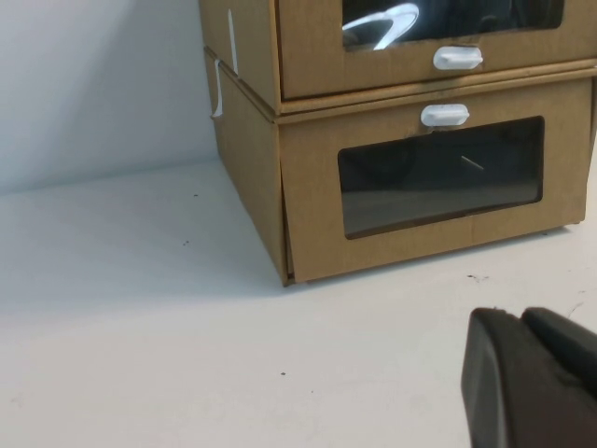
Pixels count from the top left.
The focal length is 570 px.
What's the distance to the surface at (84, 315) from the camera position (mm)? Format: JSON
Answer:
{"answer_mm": 496}
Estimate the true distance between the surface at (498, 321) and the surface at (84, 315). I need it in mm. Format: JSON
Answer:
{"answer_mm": 451}
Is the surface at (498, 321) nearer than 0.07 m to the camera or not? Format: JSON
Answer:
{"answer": false}
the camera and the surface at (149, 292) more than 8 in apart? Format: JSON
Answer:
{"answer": true}
